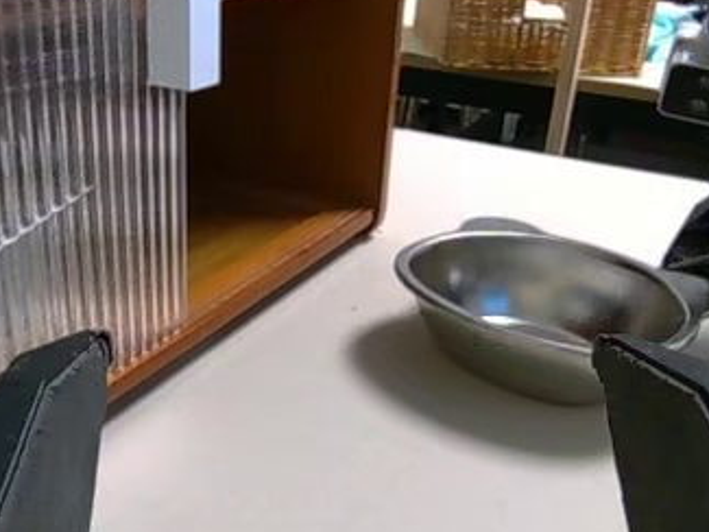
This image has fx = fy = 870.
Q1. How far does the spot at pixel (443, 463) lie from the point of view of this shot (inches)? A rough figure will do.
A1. roughly 13 in

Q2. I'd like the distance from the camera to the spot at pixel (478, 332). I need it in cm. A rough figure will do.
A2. roughly 37 cm

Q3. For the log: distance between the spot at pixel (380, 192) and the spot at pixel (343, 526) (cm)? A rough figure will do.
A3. roughly 29 cm

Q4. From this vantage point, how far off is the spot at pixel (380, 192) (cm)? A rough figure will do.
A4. roughly 54 cm

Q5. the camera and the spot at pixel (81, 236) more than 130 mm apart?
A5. yes

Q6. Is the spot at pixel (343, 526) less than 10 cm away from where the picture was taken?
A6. no

